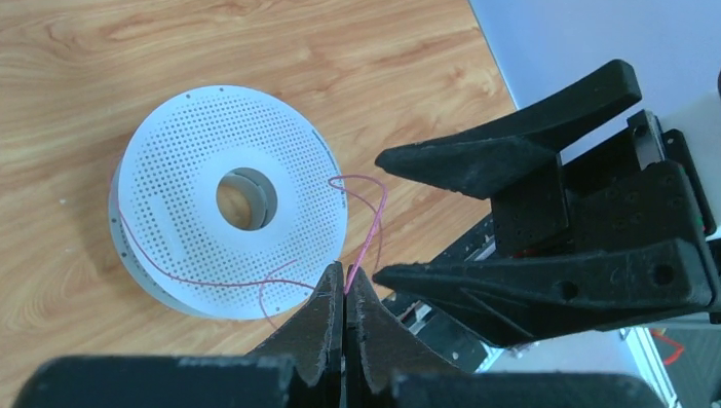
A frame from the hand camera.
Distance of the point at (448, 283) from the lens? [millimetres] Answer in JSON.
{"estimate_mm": 193}

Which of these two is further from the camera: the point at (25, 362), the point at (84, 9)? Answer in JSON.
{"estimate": "point at (84, 9)"}

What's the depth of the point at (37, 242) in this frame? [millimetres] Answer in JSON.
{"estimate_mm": 334}

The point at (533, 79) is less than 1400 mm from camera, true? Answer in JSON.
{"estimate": true}

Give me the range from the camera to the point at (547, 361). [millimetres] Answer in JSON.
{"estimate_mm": 658}

